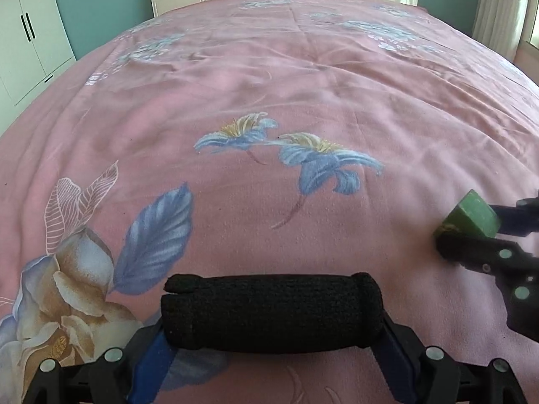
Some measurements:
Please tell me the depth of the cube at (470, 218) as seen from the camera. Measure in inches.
Somewhere near 4.4 in.

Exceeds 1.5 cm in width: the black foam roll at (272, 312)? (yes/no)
Yes.

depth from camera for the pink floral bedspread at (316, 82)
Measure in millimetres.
The depth is 244 mm.

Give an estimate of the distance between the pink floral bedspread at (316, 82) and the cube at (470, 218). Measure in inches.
About 8.5 in, straight-line.

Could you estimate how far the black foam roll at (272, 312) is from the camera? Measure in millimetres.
Its depth is about 90 mm.

